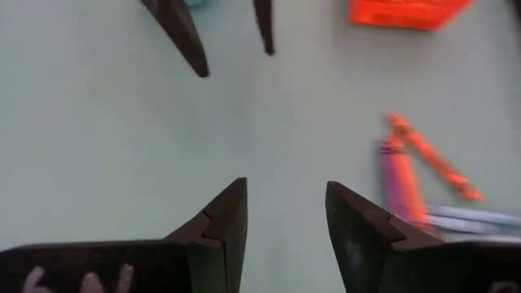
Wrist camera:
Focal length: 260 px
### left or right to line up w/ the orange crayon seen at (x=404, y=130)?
right

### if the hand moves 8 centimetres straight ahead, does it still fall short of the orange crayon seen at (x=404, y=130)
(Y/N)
Y

